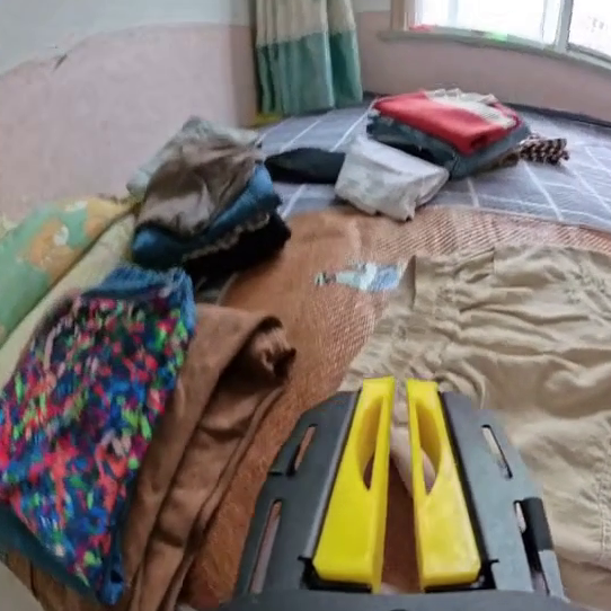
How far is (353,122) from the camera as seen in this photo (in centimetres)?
139.8

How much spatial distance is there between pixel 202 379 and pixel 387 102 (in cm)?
96.6

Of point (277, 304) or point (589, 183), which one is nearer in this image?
point (277, 304)

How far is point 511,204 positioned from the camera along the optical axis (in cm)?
64.7

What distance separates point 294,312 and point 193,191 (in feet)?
1.04

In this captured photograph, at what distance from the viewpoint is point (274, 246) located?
1.983 ft

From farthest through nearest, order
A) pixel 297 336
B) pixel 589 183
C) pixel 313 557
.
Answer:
pixel 589 183
pixel 297 336
pixel 313 557

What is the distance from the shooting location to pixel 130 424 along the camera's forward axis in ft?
0.86

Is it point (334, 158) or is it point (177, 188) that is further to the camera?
point (334, 158)

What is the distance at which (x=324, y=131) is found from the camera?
1336mm

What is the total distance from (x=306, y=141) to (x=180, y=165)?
2.556 feet

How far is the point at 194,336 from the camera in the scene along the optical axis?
0.39 meters

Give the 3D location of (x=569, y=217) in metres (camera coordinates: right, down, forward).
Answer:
(0.618, -0.264, 0.595)

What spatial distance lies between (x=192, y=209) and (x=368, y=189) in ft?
1.20

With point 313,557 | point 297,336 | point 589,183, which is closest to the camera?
point 313,557

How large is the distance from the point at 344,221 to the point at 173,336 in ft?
1.50

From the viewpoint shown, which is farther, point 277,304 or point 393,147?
point 393,147

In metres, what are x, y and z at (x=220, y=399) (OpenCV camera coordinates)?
(-0.105, 0.105, 0.368)

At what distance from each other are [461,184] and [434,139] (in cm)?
15.5

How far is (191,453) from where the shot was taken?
0.32 m

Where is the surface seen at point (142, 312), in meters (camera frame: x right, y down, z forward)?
(-0.169, 0.000, 0.319)

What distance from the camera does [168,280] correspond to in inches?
13.82

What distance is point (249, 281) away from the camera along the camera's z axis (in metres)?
0.57
